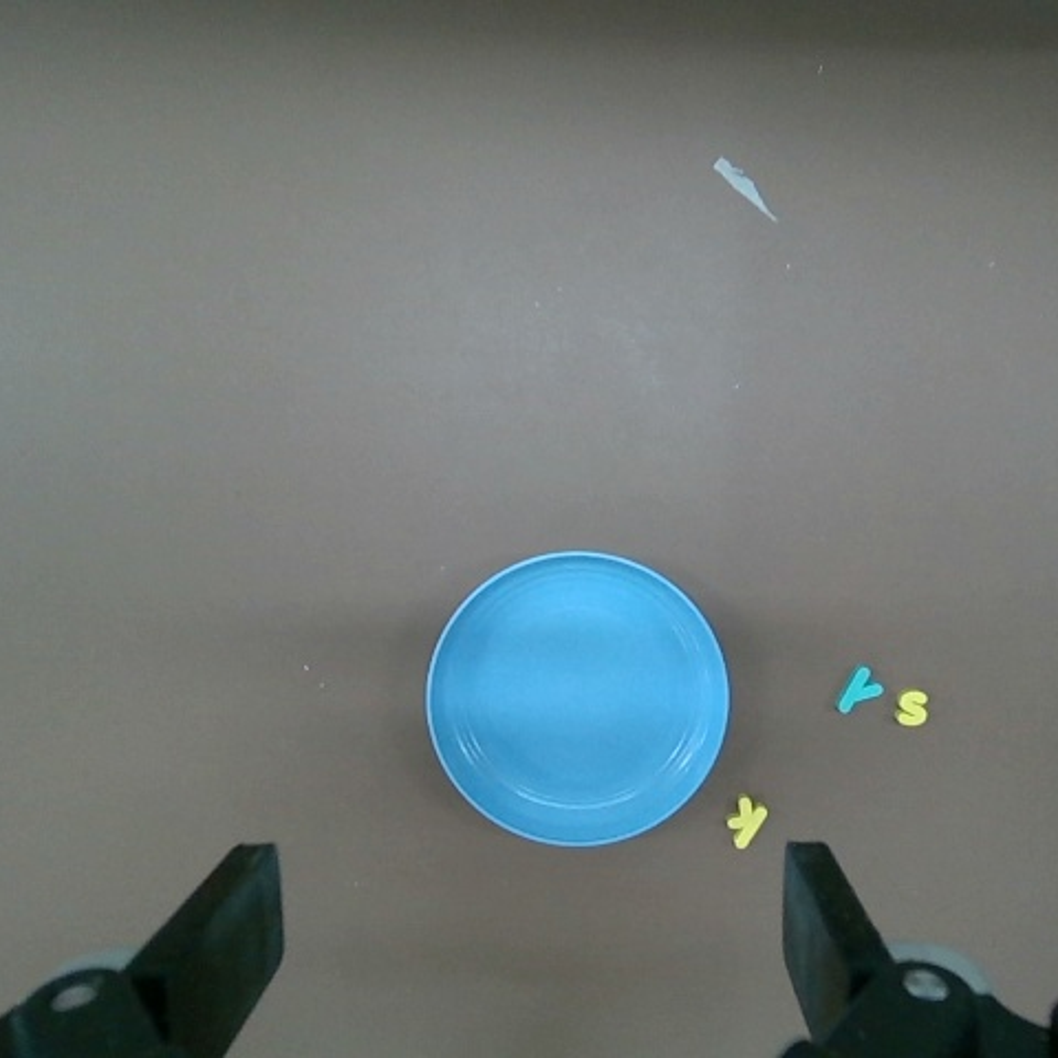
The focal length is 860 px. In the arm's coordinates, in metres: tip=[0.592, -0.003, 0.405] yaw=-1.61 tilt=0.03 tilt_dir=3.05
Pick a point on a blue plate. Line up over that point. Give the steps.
Blue plate: pixel (578, 699)
Going straight down, the gripper lands at: (574, 563)
Error right in the picture: about 0.001 m
Error up in the picture: about -0.095 m
Picture right, in the arm's axes = (cos(yaw), sin(yaw)) = (cos(-1.61), sin(-1.61)) = (-0.039, -0.999)
Picture up, in the arm's axes = (-sin(yaw), cos(yaw)) = (0.999, -0.039)
Move = error right * picture right + error up * picture up = 0.001 * (-0.039, -0.999) + (-0.095) * (0.999, -0.039) = (-0.095, 0.003) m
Goal = tip + move = (0.592, -0.003) + (-0.095, 0.003) = (0.497, 0.000) m
Distance to move = sqrt((-0.095)^2 + 0.003^2) = 0.095 m
Lined up before moving (within 0.02 m)? 0.095 >= 0.02, so no
